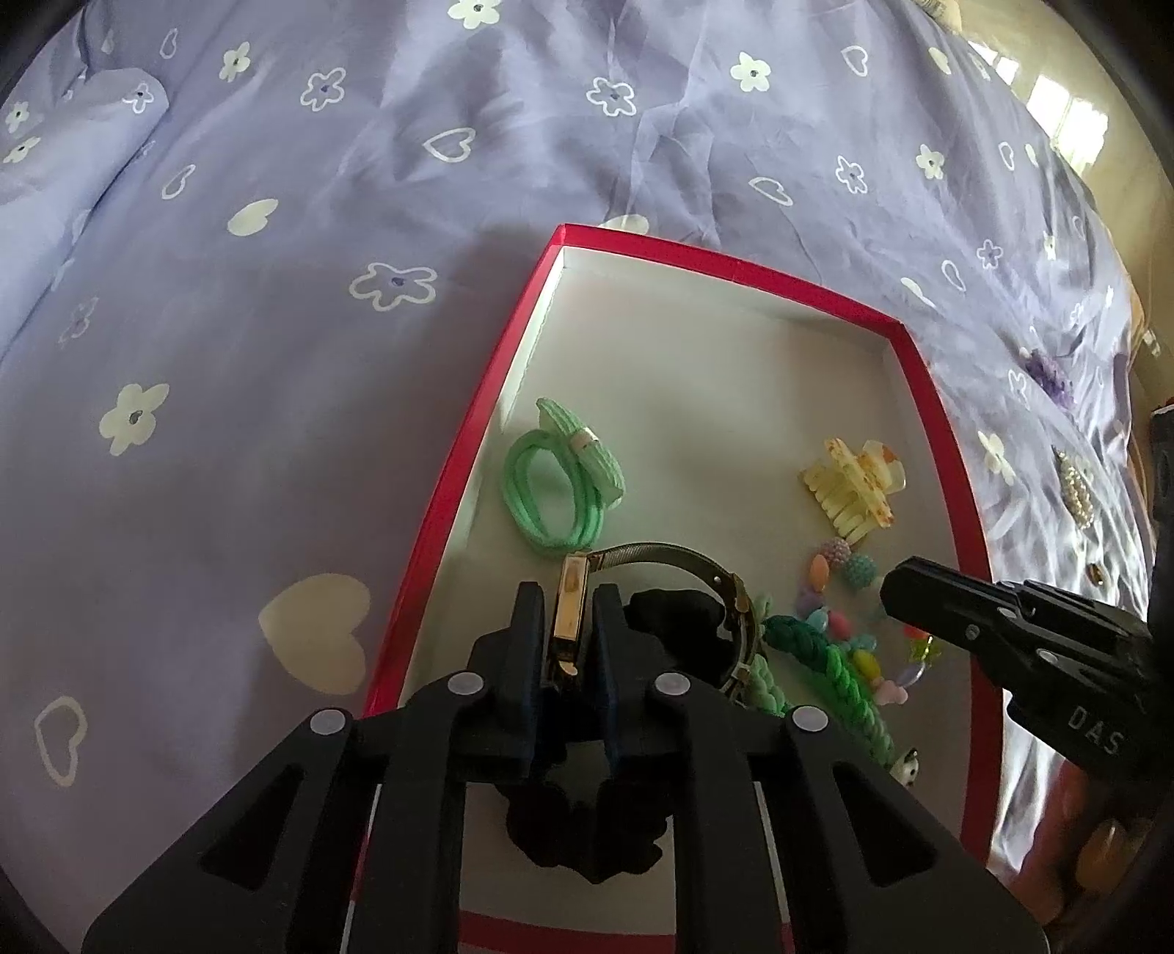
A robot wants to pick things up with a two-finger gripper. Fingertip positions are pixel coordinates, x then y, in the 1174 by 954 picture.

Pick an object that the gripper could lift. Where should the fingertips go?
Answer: [[798, 508], [903, 528]]

